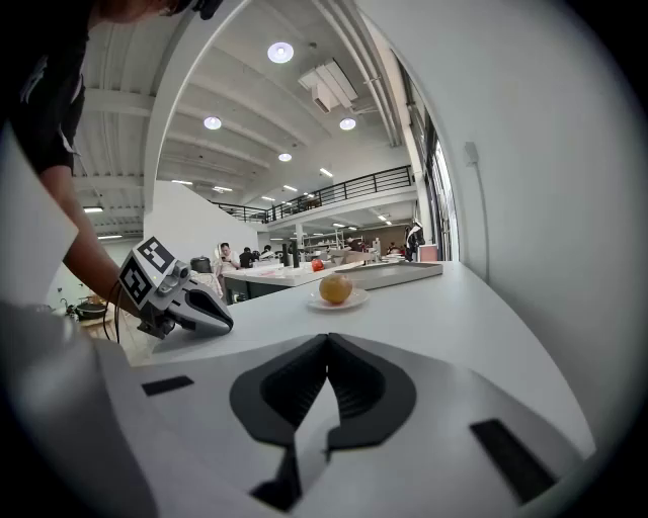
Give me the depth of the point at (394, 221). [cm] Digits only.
669.3
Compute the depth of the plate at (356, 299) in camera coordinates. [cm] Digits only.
32.6
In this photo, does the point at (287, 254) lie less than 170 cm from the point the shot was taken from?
yes
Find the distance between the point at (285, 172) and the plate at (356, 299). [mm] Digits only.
7263
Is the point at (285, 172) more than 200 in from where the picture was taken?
yes
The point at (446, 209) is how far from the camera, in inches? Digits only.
79.9
